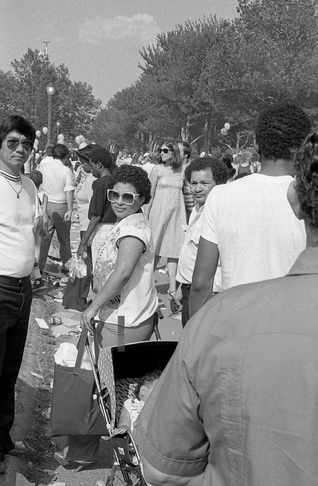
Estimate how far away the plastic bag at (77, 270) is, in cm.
652.3
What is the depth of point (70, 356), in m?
3.365
